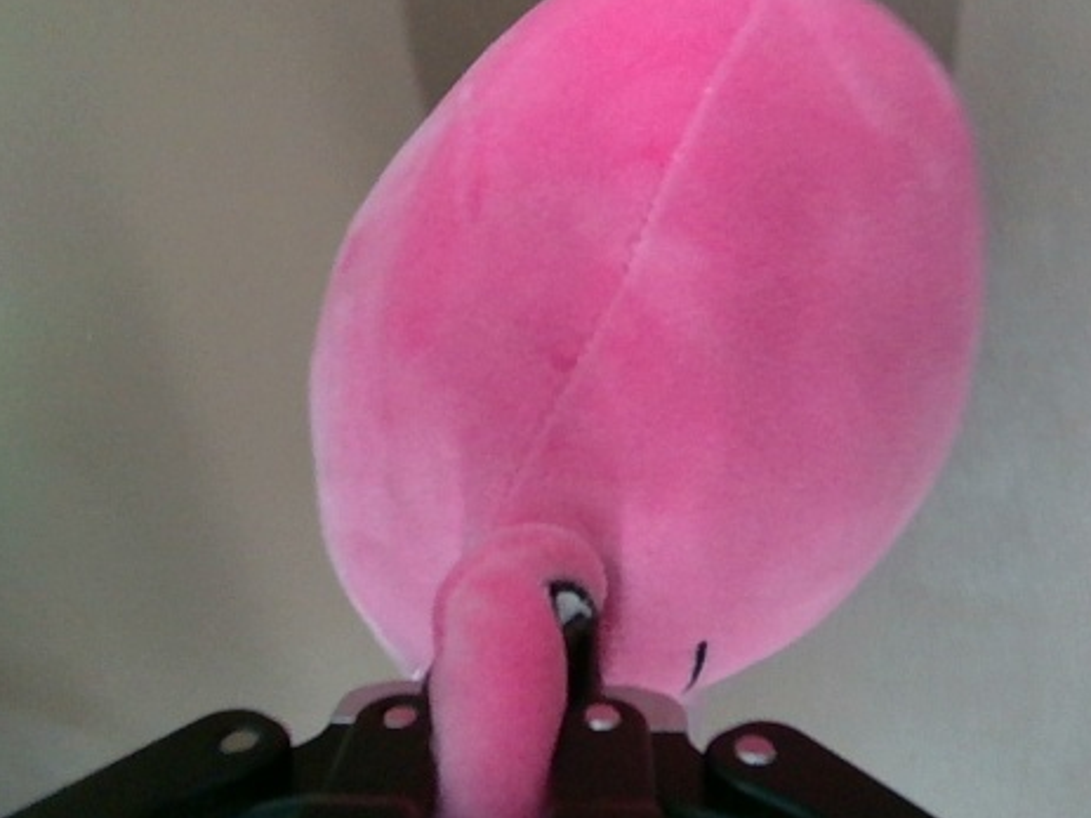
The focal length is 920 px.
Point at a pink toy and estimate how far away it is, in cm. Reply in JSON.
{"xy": [651, 328], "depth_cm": 16.0}
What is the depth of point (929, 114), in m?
0.180
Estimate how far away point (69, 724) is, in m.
0.636
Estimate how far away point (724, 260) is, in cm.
16.3
